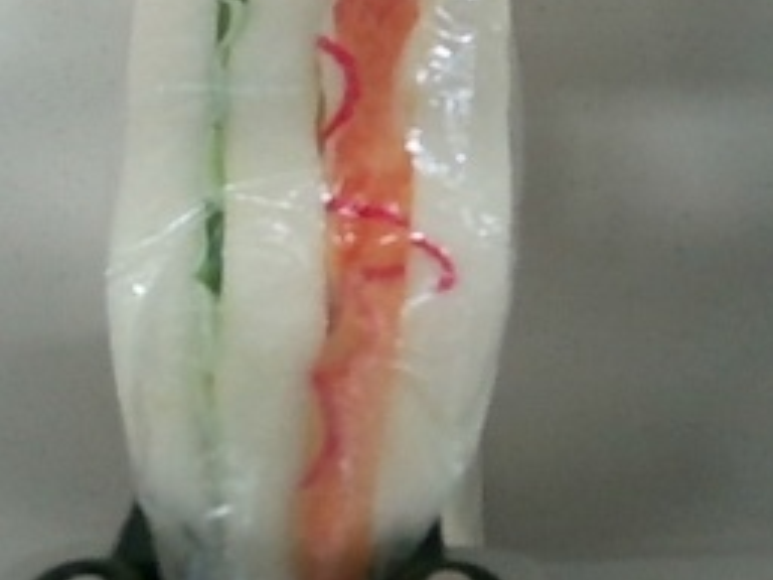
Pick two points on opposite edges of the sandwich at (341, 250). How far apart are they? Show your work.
Actual size ~ 4.5 cm
Opposite edges: (110, 250), (514, 250)
Size in pixels = 514 - 110 = 404 px
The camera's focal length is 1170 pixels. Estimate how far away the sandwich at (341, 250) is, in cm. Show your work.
Distance from the camera = focal length * actual size / size in pixels = 1170 * 4.5 / 404 = 13.0 cm
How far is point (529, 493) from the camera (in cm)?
22.3
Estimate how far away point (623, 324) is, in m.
0.211
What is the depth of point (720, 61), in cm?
19.4
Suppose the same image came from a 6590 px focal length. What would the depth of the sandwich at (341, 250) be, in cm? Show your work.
Distance from the camera = focal length * actual size / size in pixels = 6590 * 4.5 / 404 = 73.4 cm
